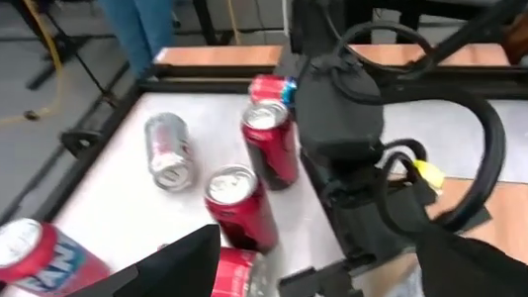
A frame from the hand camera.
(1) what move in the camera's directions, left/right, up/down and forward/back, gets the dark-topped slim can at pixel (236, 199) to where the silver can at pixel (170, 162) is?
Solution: 11.4 cm to the left; 4.4 cm up; 13.3 cm forward
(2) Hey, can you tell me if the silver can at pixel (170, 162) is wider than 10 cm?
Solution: no
